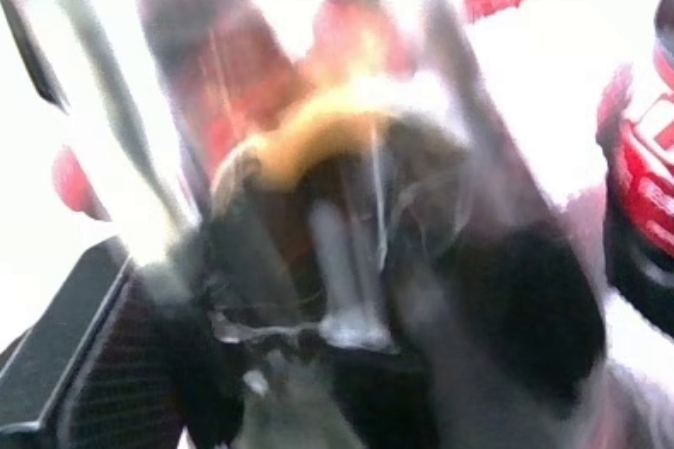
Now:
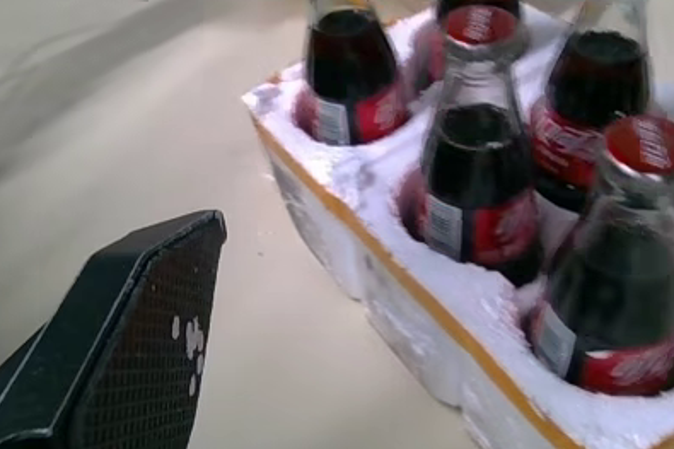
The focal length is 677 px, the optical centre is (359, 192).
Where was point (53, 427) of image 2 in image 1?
on the gripper
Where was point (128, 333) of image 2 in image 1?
on the gripper
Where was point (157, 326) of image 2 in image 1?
on the gripper
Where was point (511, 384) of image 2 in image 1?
out of view
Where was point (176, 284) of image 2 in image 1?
on the gripper
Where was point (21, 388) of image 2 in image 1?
on the gripper
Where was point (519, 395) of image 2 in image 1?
out of view
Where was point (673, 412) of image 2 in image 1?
out of view
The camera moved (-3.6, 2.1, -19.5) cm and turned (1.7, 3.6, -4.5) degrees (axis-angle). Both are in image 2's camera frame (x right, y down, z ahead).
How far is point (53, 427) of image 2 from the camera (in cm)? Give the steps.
Same point in image 1: it moves with the camera, so can't triangulate
Estimated depth ~ 5.5 cm
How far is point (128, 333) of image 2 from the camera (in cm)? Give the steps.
Same point in image 1: it moves with the camera, so can't triangulate
Estimated depth ~ 6.7 cm
